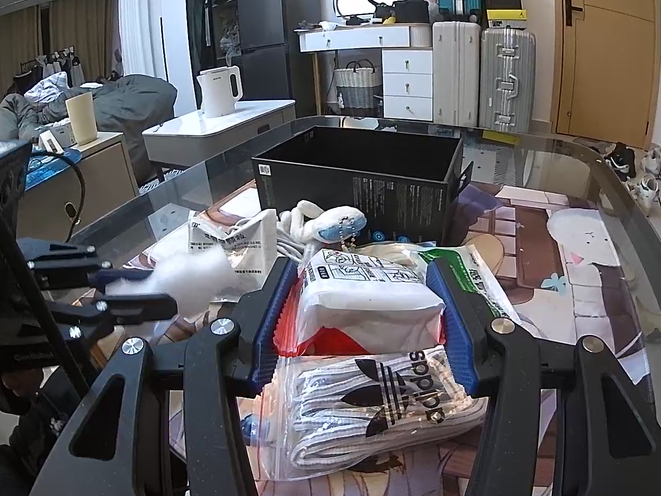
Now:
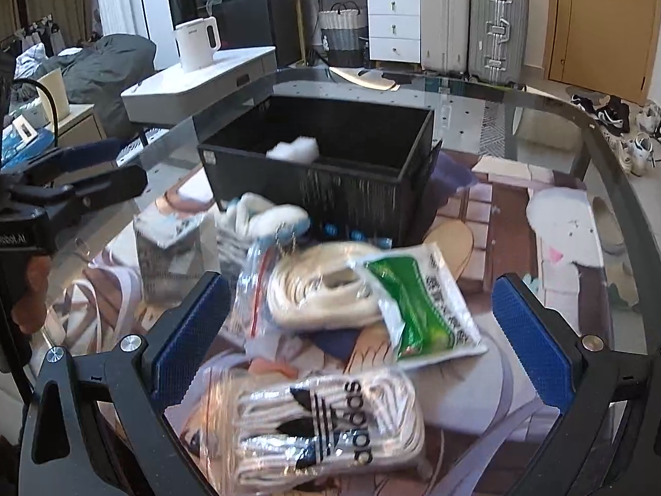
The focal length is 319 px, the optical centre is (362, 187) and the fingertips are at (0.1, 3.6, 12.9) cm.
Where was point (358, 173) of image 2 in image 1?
[409, 178]
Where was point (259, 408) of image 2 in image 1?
[322, 382]
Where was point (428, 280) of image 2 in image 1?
[471, 272]
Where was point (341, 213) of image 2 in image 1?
[390, 218]
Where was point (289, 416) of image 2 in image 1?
[355, 387]
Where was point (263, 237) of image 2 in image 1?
[326, 230]
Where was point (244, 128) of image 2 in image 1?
[291, 152]
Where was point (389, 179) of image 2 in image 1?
[438, 182]
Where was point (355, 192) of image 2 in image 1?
[405, 195]
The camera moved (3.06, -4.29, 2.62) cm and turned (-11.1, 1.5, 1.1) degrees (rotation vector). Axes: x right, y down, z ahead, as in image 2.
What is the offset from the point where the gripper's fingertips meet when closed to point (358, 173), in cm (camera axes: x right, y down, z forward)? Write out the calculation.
Same point in image 1: (409, 178)
Lens distortion: small
Without the rotation = (409, 178) rotated by (11.1, -1.5, -1.1) degrees = (401, 114)
Parallax in y = 114 − 173 = -59 px
Pixels from centre = 114 − 187 = -73 px
Depth = (focal length × move down − pixels from centre × move ahead) / parallax = (319 × (-4.29) − (-73) × 2.62) / (-59) = (-1368.51 − (-191.26)) / (-59) = -1177.25 / (-59) = 20.0 cm
Right of the camera = (x − centre x) × depth / focal length = (358 − 362) × 20.0 / 319 = -0.3 cm
Down from the camera = (y − centre y) × depth / focal length = (173 − 187) × 20.0 / 319 = -0.9 cm
From the fingertips = (right, down, depth) − fingertips = (-0.3, -0.9, 20.0) − (0.1, 3.6, 12.9) = (-0.4, -4.5, 7.1) cm
Between the fingers? no
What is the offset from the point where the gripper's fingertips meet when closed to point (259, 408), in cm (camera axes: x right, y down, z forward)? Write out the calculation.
Same point in image 1: (322, 382)
Lens distortion: too large to triangulate
Depth ≈ 12.8 cm
Right of the camera ≈ -5.3 cm
Down from the camera ≈ 11.3 cm
From the fingertips = (right, down, depth) − fingertips = (-5.3, 11.3, 12.8) − (0.1, 3.6, 12.9) = (-5.4, 7.7, -0.1) cm
Between the fingers? no
